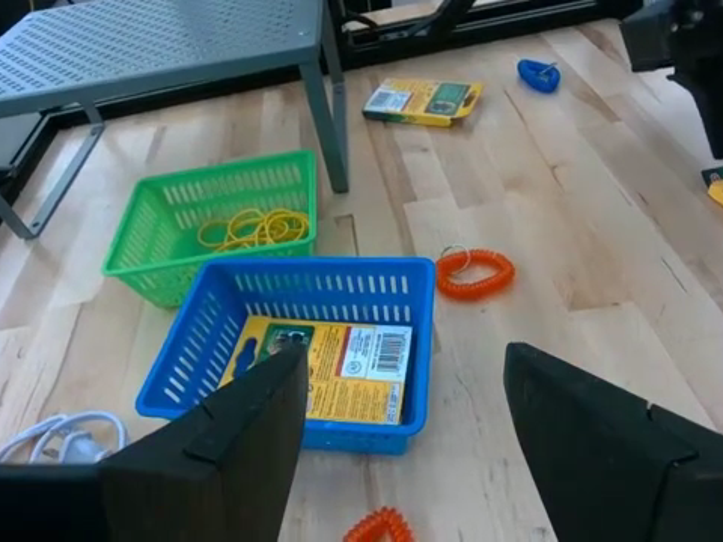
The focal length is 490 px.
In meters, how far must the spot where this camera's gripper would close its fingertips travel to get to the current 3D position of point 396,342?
0.201

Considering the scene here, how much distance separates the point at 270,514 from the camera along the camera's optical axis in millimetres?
79

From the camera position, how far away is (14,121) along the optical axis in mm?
616

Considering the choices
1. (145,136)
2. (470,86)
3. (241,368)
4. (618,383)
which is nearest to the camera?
(618,383)

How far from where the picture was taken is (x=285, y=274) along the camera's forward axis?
0.317 meters

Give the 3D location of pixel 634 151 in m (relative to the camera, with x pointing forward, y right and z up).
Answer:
(0.425, 0.240, 0.105)

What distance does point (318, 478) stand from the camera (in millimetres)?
271

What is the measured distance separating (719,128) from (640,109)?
10.4cm

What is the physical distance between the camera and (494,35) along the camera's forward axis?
611 mm

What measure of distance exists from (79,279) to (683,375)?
1.496ft

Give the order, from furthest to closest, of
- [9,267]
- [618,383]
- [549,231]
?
[9,267]
[549,231]
[618,383]

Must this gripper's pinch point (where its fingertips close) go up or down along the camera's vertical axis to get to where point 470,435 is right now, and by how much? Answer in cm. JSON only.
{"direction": "down", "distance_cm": 7.3}

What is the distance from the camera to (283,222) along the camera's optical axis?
0.405 meters

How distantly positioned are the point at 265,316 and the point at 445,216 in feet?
0.556

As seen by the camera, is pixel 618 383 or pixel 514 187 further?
pixel 514 187

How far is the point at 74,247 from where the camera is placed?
454 mm

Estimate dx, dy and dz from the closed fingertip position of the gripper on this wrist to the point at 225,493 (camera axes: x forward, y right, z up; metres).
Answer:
(-0.050, -0.027, -0.007)

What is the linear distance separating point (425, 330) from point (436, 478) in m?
0.081

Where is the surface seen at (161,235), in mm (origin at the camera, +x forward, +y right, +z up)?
(411, -168, 30)

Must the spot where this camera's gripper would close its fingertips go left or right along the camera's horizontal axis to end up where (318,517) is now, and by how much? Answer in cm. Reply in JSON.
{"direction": "left", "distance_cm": 3.4}

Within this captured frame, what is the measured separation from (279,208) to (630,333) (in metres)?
0.286

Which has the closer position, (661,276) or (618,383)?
(618,383)

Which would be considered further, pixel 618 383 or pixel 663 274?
pixel 663 274

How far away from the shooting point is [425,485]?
0.259 meters

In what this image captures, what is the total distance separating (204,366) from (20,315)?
0.209 meters

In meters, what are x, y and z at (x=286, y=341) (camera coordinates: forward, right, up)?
(0.321, -0.049, -0.046)

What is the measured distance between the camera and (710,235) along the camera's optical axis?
34.8cm
